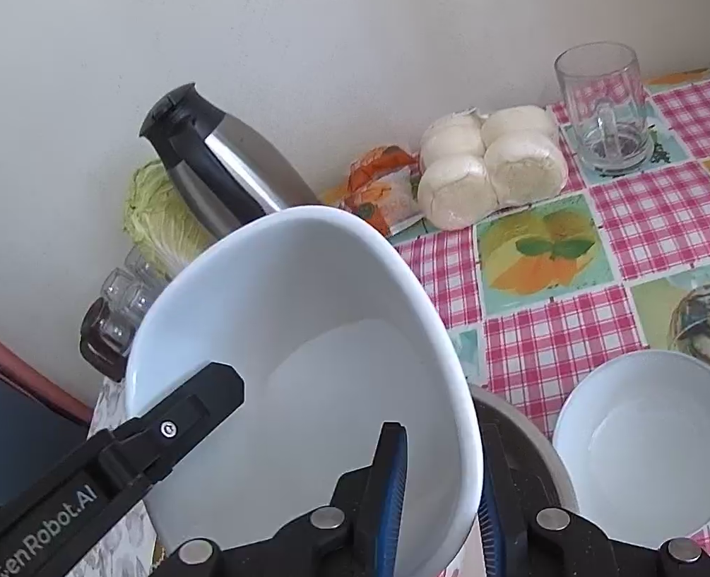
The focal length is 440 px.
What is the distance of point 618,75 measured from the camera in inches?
11.03

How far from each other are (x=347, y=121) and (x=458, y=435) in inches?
22.06

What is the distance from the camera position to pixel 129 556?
0.43 metres

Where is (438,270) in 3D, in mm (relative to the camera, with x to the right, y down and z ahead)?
(79, -18, 410)

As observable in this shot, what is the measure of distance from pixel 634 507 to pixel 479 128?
379mm

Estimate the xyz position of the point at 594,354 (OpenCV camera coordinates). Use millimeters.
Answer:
(172, 46, 277)

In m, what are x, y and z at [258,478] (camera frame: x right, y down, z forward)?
(-0.038, 0.069, 0.149)

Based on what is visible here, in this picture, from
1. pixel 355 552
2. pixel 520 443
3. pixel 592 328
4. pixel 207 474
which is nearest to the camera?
pixel 355 552

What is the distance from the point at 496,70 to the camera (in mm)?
492

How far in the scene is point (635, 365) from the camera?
21.2 cm

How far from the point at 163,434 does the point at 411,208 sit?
38.0 centimetres

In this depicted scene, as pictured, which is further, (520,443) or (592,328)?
(592,328)

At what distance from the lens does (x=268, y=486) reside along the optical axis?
0.15 metres

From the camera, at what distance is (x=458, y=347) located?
1.149ft

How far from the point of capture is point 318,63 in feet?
1.69

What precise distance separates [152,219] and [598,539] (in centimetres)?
56.3

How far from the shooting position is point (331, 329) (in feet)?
0.51

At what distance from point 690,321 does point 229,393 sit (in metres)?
0.30

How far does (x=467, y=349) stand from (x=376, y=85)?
1.239 feet

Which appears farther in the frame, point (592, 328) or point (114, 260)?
point (114, 260)

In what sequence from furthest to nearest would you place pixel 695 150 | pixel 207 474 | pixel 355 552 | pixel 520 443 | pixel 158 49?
pixel 158 49 > pixel 695 150 > pixel 520 443 > pixel 207 474 > pixel 355 552

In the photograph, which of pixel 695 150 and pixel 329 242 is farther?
pixel 695 150

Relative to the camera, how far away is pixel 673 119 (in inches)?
13.99
